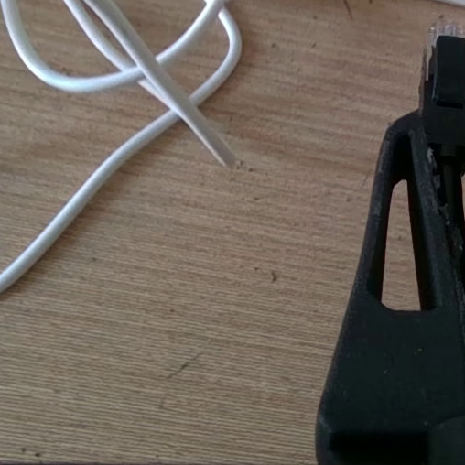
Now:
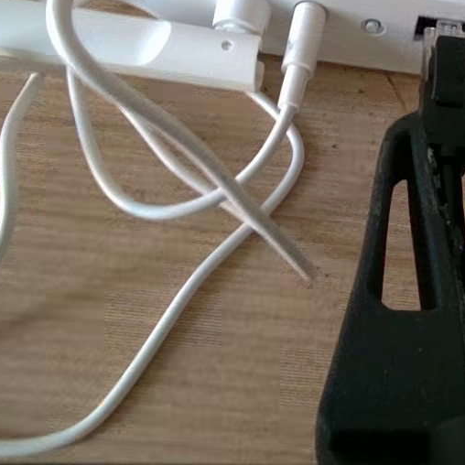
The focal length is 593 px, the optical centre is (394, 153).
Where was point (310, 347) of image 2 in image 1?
[226, 237]
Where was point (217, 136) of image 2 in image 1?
[151, 24]
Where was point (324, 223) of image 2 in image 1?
[254, 120]
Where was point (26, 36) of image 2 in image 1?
out of view
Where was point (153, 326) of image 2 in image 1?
[67, 202]
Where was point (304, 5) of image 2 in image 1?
out of view
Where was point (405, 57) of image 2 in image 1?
out of view
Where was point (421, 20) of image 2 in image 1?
out of view
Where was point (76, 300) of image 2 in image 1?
out of view
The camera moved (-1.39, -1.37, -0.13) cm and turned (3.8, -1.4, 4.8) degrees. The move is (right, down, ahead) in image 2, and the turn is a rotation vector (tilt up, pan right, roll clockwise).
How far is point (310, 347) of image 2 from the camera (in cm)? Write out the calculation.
Same point in image 1: (226, 237)
Lens distortion: small
Corrected for the turn = (226, 237) rotated by (-3.8, 1.4, -4.8) degrees = (249, 290)
Disparity in x = 249 - 310 = -61 px
Pixels from centre = 249 - 394 = -145 px
Depth = (focal length × move right - pixels from centre × move ahead) / disparity = (593 × (-1.39) - (-145) × (-0.13)) / (-61) = (-824.27 - 18.85) / (-61) = -843.12 / (-61) = 13.8 cm
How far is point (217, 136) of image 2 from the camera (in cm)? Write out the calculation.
Same point in image 1: (151, 24)
Lens distortion: small
Corrected for the turn = (151, 24) rotated by (-3.8, 1.4, -4.8) degrees = (162, 85)
Disparity in x = 162 - 217 = -55 px
Pixels from centre = 162 - 394 = -232 px
Depth = (focal length × move right - pixels from centre × move ahead) / disparity = (593 × (-1.39) - (-232) × (-0.13)) / (-55) = (-824.27 - 30.16) / (-55) = -854.43 / (-55) = 15.5 cm
